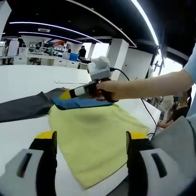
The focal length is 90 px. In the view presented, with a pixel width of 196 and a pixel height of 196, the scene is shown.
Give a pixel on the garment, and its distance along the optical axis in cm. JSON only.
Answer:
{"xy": [90, 135], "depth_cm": 23.1}

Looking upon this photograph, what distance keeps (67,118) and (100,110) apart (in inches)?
6.22

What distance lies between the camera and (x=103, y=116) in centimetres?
33.6

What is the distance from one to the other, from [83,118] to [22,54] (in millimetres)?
2306

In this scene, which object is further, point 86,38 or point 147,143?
point 86,38

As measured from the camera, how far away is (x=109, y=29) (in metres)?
3.13

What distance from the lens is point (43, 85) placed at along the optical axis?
0.41 meters

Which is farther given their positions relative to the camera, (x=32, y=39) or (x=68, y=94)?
(x=32, y=39)

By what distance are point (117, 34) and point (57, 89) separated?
15.230 feet

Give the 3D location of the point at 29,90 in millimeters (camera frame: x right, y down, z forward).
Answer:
(-327, -36, 313)

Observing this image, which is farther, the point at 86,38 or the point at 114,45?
the point at 86,38

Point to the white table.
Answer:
[9, 81]

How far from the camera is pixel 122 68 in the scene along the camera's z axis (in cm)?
503.8

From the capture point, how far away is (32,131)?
16.1 cm

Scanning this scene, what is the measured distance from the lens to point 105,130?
26.6 centimetres

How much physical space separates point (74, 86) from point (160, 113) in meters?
0.73

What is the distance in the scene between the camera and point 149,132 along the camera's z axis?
324 mm

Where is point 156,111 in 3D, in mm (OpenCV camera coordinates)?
(509, 120, 611)

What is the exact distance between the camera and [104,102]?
43.3cm
